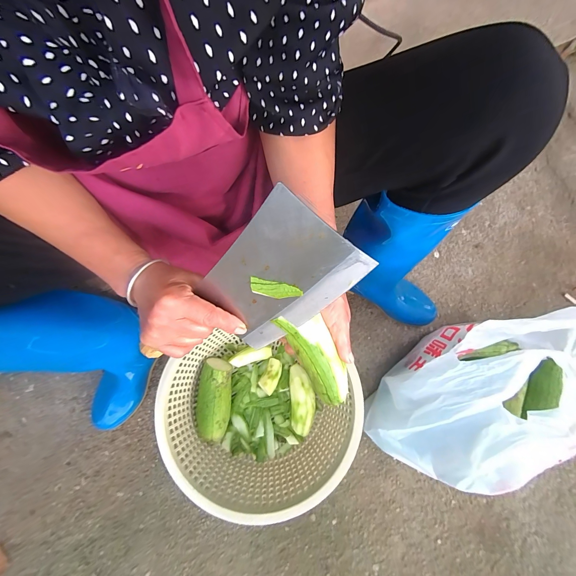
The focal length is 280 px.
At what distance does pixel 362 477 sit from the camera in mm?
541

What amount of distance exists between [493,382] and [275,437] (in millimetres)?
374

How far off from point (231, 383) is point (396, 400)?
0.991ft

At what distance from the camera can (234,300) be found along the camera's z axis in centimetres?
27.7

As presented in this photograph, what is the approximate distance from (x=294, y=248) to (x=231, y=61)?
13.1 cm

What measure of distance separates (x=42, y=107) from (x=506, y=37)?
13.51 inches

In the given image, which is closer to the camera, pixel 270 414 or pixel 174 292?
pixel 174 292

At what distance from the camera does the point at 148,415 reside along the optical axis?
22.27 inches

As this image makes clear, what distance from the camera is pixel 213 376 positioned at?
50.7 cm

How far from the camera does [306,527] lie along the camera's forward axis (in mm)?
516

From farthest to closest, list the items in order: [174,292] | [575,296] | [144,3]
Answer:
[575,296], [174,292], [144,3]

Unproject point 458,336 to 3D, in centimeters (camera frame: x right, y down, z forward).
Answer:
(28.7, 8.1, 47.6)

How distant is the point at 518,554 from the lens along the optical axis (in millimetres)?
514

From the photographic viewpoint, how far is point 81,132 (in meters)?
0.20

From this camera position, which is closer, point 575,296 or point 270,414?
point 270,414

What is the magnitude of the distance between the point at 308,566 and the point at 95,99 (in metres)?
0.72

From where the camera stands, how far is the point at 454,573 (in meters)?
0.51

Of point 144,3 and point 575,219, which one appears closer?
point 144,3

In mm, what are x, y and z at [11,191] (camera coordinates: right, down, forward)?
(-254, -89, 260)

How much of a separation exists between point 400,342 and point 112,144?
0.57 metres

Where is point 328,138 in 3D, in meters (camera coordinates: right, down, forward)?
(0.042, -0.156, 0.295)

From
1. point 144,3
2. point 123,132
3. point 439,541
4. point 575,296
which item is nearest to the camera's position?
point 144,3

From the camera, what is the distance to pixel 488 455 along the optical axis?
375 mm
